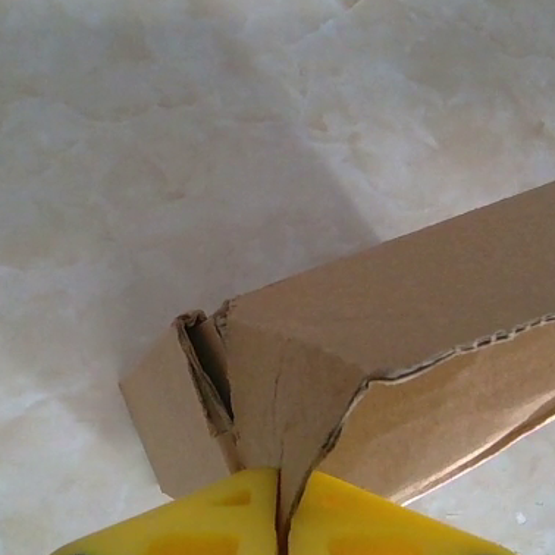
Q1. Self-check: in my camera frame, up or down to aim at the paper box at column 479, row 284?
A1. up

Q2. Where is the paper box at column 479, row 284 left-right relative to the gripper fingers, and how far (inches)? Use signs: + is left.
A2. -1.2

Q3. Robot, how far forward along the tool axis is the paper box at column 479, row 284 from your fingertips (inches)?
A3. 0.6

